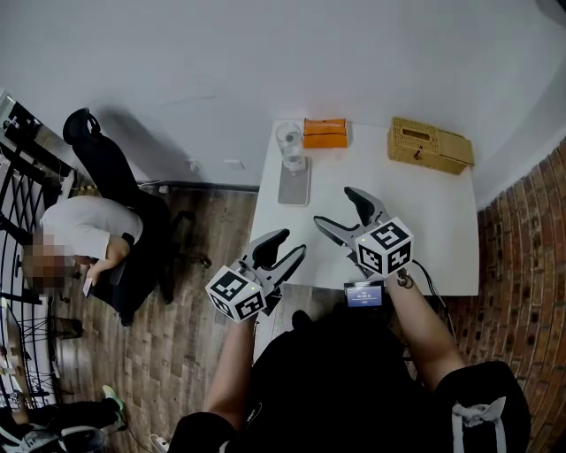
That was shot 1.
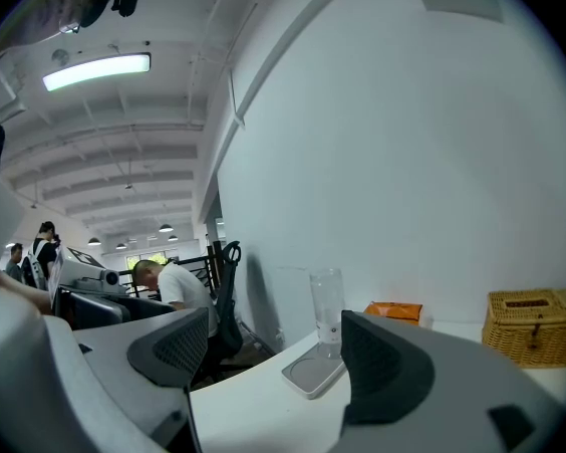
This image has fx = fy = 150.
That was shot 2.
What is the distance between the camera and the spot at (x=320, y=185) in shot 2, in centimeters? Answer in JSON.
{"estimate_cm": 57.3}
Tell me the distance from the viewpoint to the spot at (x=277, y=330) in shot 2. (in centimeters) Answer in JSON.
{"estimate_cm": 103.7}
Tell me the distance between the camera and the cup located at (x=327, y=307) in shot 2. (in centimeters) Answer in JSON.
{"estimate_cm": 27.3}
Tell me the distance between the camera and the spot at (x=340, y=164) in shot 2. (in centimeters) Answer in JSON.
{"estimate_cm": 48.5}
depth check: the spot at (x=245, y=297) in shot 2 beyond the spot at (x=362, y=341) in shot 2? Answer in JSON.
{"estimate": true}
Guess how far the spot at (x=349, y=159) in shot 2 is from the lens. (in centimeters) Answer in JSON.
{"estimate_cm": 45.7}
